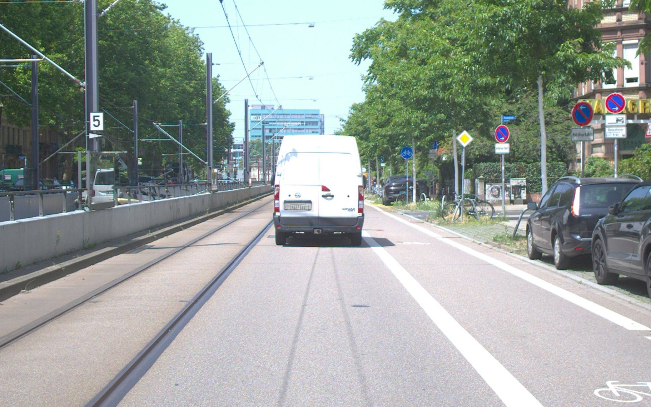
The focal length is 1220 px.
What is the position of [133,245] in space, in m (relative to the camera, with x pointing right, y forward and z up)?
(-3.96, 25.26, -0.86)

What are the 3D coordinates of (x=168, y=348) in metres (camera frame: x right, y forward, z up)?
(-1.44, 11.24, -1.32)

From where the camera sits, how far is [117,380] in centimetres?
930

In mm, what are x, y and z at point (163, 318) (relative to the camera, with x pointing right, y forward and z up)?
(-1764, 13356, -1244)

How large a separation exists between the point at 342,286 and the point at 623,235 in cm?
398

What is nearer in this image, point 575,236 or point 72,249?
point 575,236

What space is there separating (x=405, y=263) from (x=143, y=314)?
31.0 feet

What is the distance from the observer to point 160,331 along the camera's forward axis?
1224cm

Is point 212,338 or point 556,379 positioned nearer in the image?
point 556,379

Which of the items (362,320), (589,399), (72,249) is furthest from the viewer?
(72,249)

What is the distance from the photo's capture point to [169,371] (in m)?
9.79

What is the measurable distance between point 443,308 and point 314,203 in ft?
39.3

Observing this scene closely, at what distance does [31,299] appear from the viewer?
1558 cm

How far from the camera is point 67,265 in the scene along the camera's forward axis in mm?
19565

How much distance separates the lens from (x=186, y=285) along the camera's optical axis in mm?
17380

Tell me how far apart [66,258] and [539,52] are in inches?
470

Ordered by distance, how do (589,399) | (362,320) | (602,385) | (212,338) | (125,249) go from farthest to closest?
(125,249)
(362,320)
(212,338)
(602,385)
(589,399)

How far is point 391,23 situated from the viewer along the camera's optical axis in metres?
68.2

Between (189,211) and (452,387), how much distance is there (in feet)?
104

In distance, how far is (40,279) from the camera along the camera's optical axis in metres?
17.0

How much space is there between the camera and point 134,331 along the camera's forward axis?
12212 millimetres

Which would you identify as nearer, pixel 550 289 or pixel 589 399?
pixel 589 399

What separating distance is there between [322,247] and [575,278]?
355 inches
